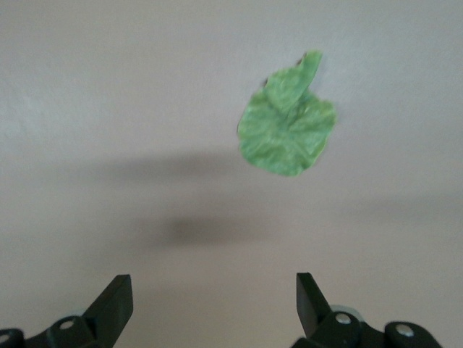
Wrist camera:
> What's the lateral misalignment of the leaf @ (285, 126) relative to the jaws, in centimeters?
Right 7.4 centimeters
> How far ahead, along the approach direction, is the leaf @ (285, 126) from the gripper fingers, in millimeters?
175 millimeters
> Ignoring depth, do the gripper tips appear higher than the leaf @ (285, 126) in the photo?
No
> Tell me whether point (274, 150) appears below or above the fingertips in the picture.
Above
